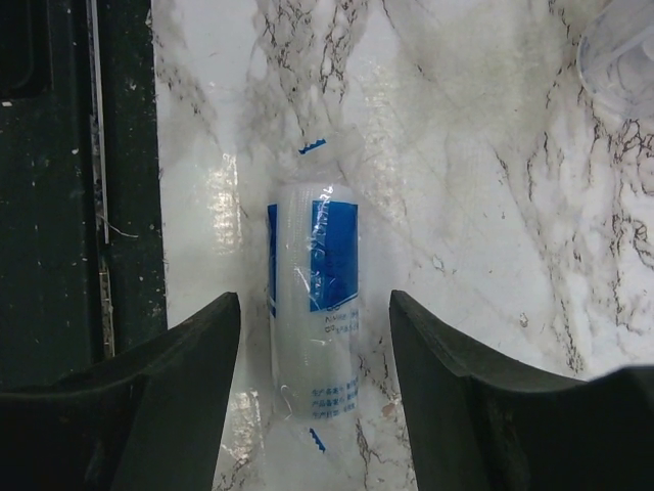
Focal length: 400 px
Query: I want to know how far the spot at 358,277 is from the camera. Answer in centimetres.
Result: 15.1 centimetres
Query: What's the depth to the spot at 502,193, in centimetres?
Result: 16.9 centimetres
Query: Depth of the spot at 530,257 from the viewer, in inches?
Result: 6.6 inches
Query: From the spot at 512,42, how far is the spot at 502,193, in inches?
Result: 2.5 inches
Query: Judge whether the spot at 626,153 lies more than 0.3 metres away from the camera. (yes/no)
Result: no
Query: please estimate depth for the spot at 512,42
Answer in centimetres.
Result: 16.9 centimetres
